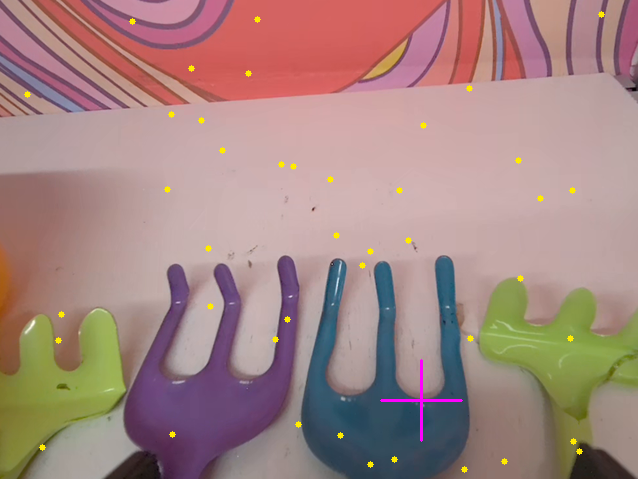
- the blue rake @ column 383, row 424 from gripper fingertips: 9 cm
